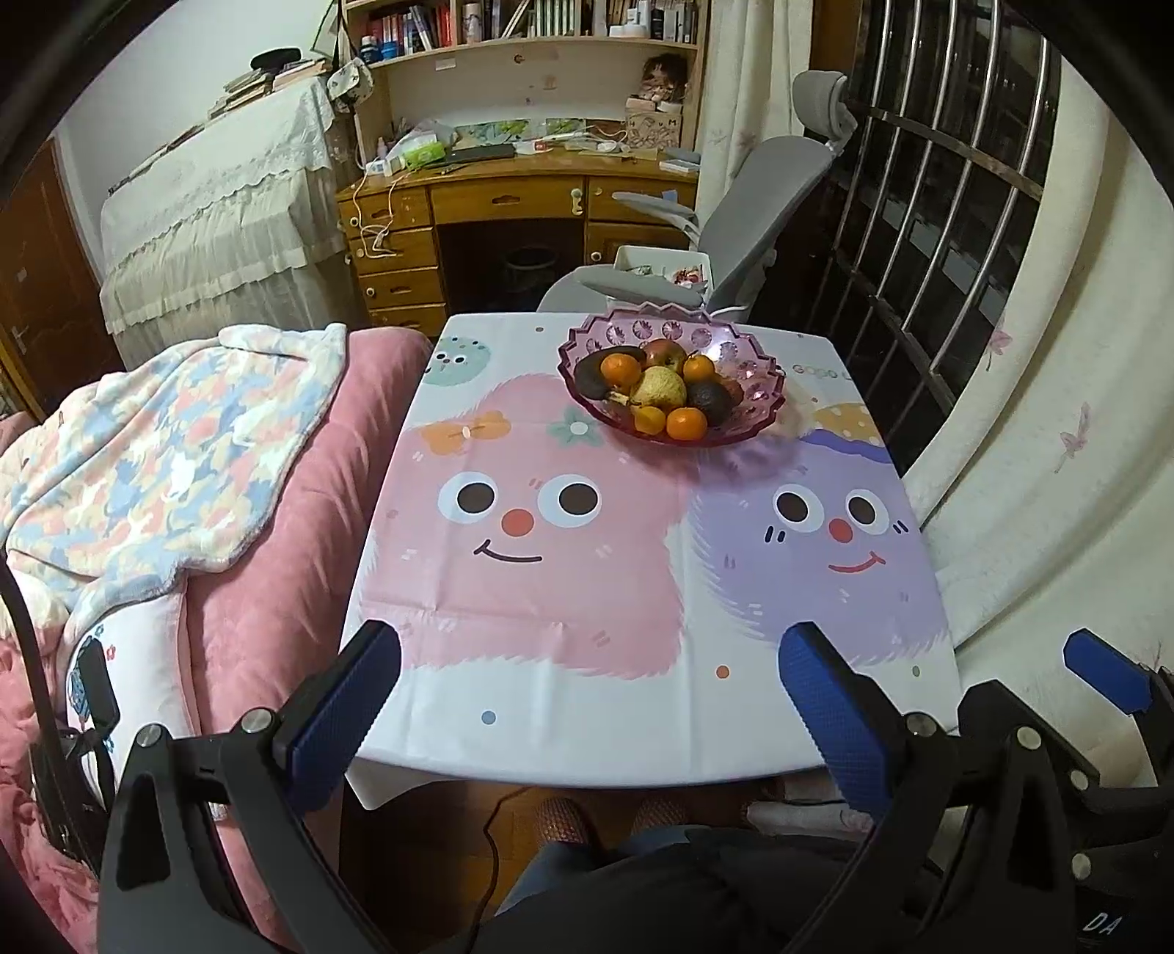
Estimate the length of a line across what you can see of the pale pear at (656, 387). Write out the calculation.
True size ~ 5.4 cm
Edge pixels: (638, 384), (686, 392)
Size in pixels = sqrt((686 - 638)**2 + (392 - 384)**2) = 49 px
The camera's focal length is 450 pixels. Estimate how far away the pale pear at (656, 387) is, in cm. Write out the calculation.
Distance from the camera = focal length * true size / size in pixels = 450 * 5.4 / 49 = 49.6 cm
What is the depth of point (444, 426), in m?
0.543
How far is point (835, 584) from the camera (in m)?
0.424
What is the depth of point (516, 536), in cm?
45.5
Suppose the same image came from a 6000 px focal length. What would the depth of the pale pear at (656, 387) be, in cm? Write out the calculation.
Distance from the camera = focal length * true size / size in pixels = 6000 * 5.4 / 49 = 661.2 cm
